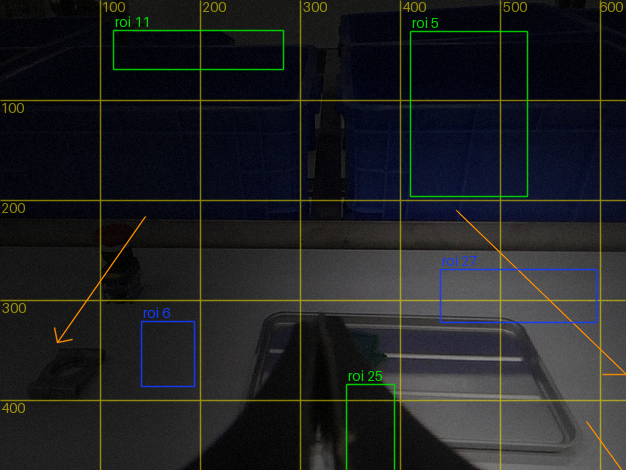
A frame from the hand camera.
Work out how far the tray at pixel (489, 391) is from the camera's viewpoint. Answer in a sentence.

The distance from the camera to the tray at pixel (489, 391) is 14.8 in.

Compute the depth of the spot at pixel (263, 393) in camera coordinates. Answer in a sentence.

In this image, the depth of the spot at pixel (263, 393) is roughly 3.2 in.

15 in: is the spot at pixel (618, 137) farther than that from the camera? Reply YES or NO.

YES.

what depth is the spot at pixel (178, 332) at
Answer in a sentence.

From where the picture was taken, the spot at pixel (178, 332) is about 18.0 in away.

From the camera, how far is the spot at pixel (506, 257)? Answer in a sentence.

The distance between the lens and the spot at pixel (506, 257) is 22.8 in.

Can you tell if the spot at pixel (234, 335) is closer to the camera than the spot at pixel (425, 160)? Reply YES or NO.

YES.

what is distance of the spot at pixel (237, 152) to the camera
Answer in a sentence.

The spot at pixel (237, 152) is at a depth of 22.3 in.

